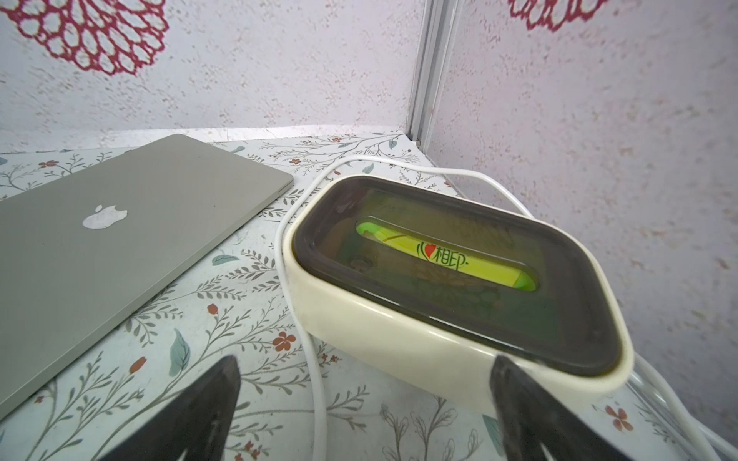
In the gripper's forward direction, the gap from the tips to the cream box at pixel (x=399, y=339) measures 3.7cm.
The lateral correction needed for the cream box at pixel (x=399, y=339) is to the right.
